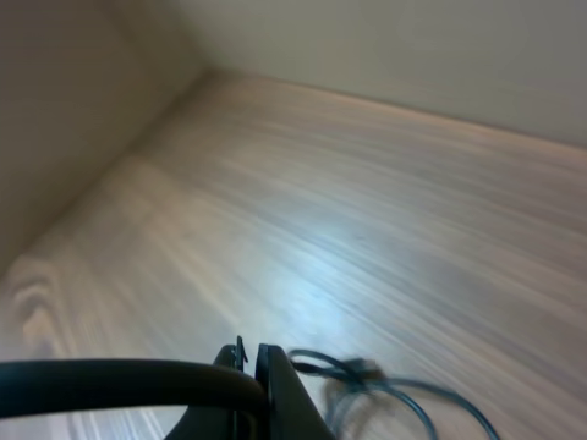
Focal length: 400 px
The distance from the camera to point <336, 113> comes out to 628 mm.
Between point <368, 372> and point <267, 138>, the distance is 413 mm.
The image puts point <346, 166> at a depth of 553 mm.
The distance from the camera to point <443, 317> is 390 mm.
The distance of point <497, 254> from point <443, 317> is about 82 mm.
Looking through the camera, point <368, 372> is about 386 mm away.
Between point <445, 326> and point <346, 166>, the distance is 251 mm.
